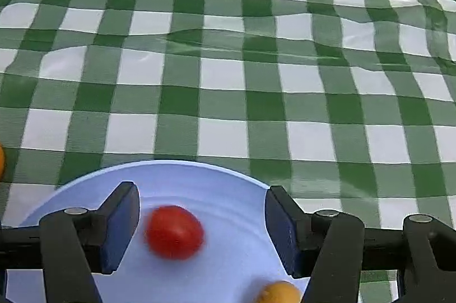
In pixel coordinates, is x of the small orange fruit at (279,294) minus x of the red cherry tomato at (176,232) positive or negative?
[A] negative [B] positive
B
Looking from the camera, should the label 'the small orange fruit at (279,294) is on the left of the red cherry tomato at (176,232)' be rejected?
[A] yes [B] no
A
